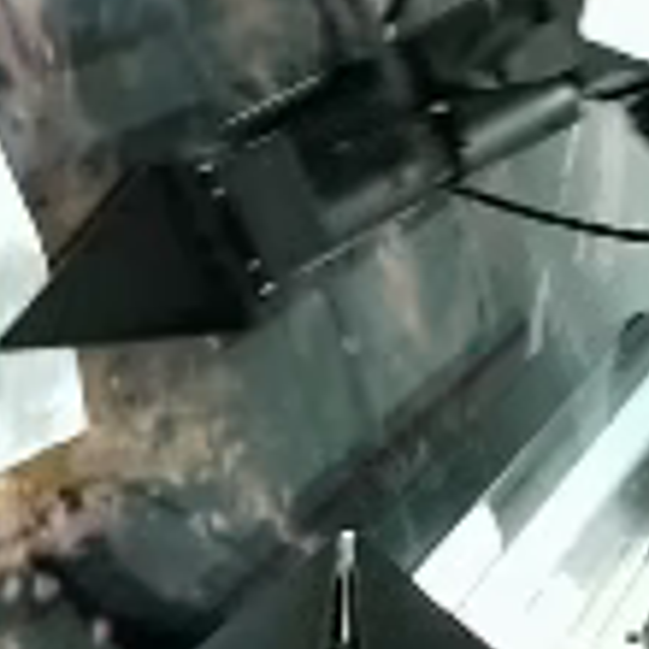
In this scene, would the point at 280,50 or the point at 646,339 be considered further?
the point at 646,339

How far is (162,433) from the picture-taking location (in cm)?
56.0

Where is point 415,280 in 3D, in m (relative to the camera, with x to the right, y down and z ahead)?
(0.047, -0.023, 0.732)

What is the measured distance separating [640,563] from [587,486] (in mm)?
88

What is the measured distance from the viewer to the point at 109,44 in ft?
1.83

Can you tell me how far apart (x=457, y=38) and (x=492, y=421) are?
1.036 feet

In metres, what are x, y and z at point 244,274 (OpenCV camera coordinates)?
(-0.028, -0.018, 0.498)

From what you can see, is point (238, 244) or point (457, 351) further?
point (457, 351)

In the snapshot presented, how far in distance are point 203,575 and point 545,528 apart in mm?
311

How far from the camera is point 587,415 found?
89.6 cm

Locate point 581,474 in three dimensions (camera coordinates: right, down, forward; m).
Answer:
(0.159, 0.093, 0.875)

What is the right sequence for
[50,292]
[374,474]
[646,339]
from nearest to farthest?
[50,292], [374,474], [646,339]

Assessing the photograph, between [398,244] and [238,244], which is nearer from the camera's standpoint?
[238,244]

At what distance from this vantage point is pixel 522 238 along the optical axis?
83.8cm

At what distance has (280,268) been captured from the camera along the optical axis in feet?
1.63

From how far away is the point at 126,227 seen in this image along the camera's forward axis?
49.4 cm

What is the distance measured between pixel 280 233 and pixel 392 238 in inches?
8.94

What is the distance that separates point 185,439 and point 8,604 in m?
0.11

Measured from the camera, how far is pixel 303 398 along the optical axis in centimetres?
64.1

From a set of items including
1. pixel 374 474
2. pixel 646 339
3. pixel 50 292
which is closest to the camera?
pixel 50 292

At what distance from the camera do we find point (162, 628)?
548 mm

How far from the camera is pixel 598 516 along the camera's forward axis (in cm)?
89.5

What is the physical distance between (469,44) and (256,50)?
15.0cm
